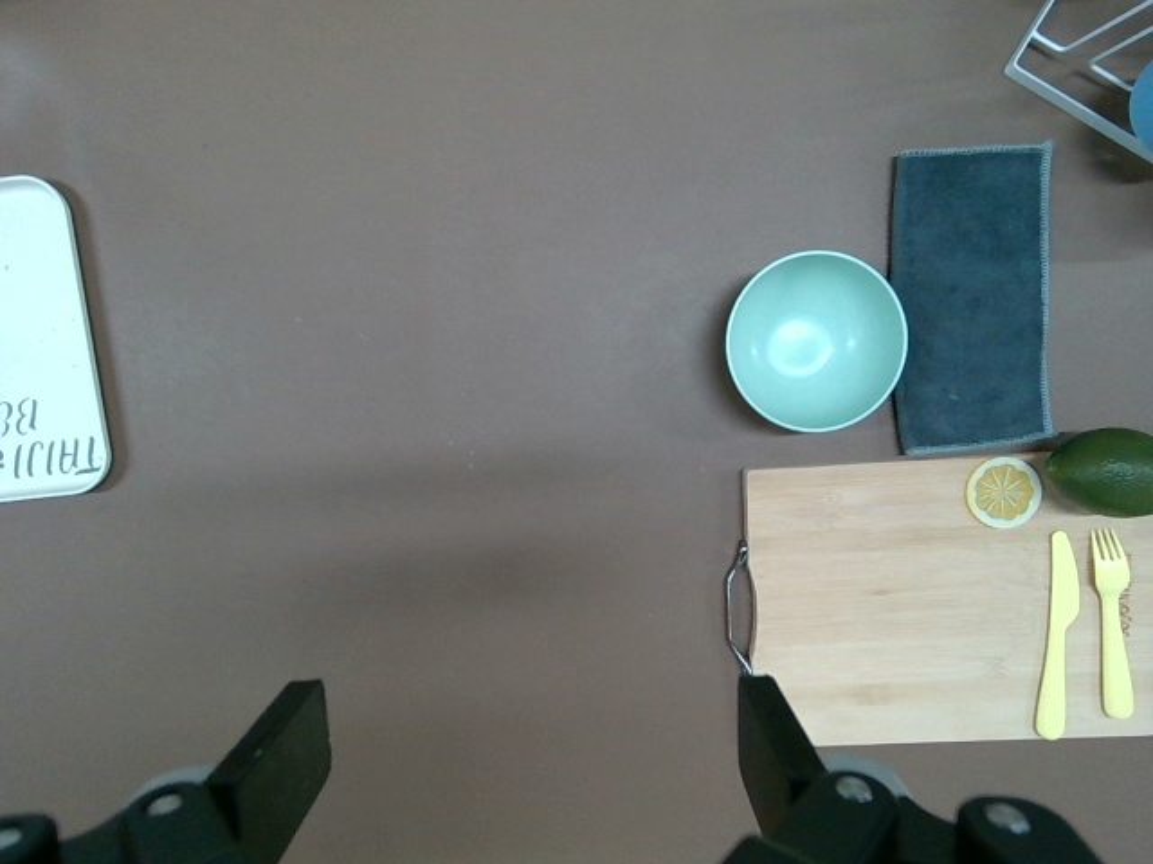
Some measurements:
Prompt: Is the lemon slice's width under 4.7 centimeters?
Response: nope

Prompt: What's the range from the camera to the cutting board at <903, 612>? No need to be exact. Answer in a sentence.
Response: The depth of the cutting board at <903, 612> is 57 centimeters.

